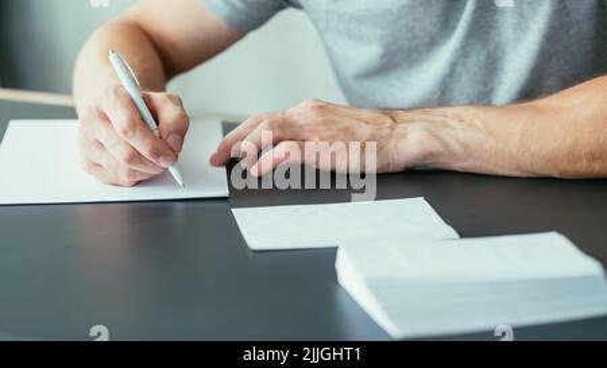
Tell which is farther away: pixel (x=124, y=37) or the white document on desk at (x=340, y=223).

Pixel (x=124, y=37).

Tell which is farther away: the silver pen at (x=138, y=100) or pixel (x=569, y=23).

Pixel (x=569, y=23).

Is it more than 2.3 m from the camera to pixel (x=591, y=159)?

Nope.

